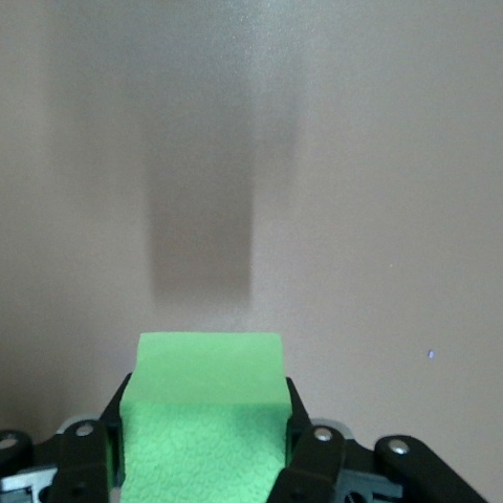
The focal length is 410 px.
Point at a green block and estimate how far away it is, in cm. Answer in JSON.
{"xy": [203, 419], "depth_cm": 12.4}
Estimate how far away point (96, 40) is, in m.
0.233
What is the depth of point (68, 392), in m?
0.279
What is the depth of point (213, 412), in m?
0.124
